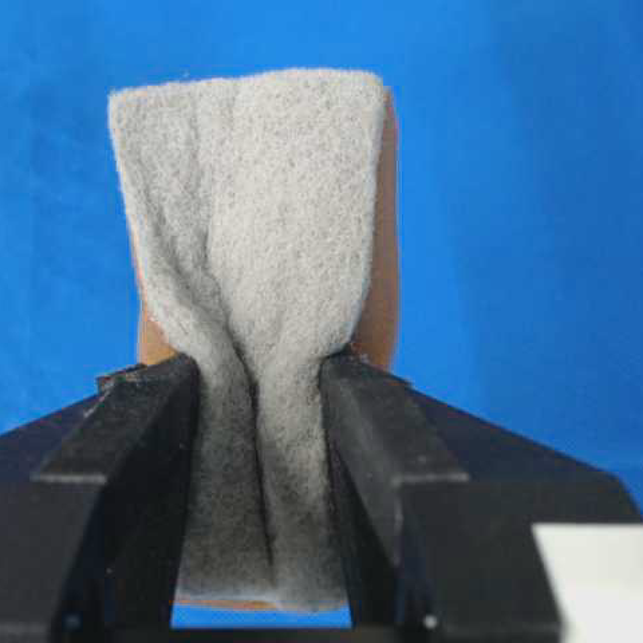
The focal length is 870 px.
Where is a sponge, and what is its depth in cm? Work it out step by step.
Location: (251, 216)
Edges: (246, 78), (306, 610)
Apparent size = √((306 − 246)² + (610 − 78)²) = 535 px
Actual size ≈ 9.8 cm
Depth = focal length × actual size ÷ apparent size = 870 × 9.8 ÷ 535 = 15.9 cm
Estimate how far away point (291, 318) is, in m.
0.157
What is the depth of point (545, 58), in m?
0.363
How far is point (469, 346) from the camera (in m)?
0.317
